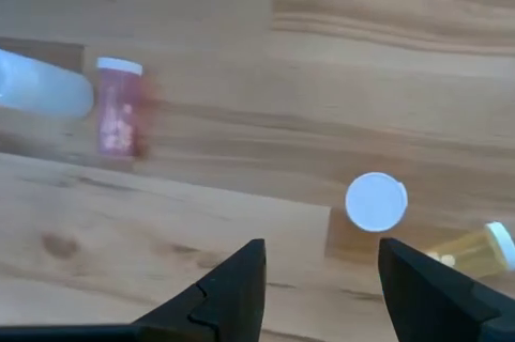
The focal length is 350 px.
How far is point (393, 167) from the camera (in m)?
0.214
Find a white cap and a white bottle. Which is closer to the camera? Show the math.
White cap: at (108, 63), depth ≈ 22.3 cm
White bottle: at (15, 81), depth ≈ 19.7 cm
Depths: 19.7 < 22.3
Closer: white bottle
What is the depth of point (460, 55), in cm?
20.2
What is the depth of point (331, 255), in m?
0.225
